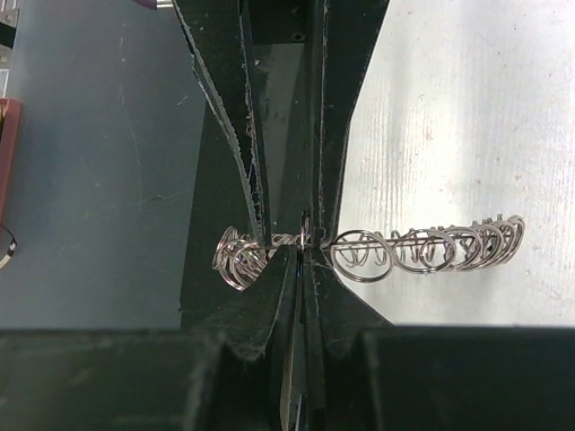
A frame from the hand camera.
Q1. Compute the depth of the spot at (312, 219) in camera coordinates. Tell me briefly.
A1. 14 cm or so.

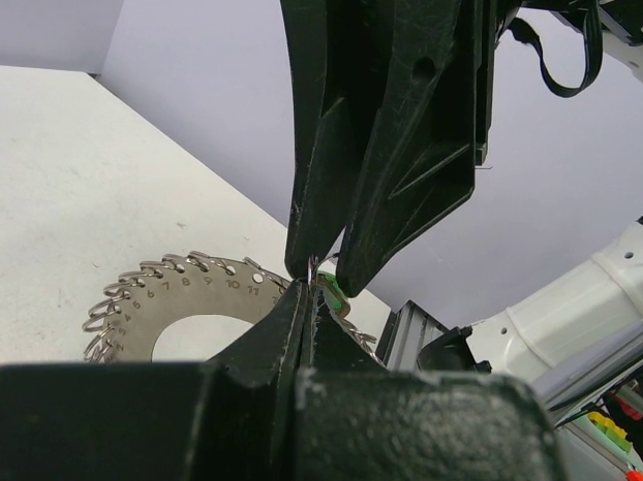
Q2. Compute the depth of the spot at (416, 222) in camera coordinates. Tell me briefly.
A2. 17 cm or so.

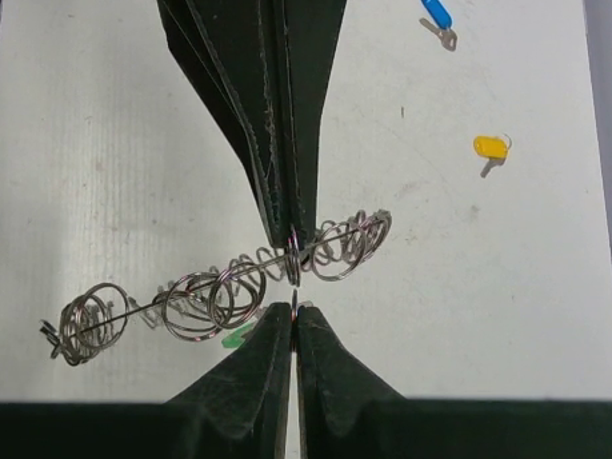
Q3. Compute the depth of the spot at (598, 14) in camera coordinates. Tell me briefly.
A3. 75 cm or so.

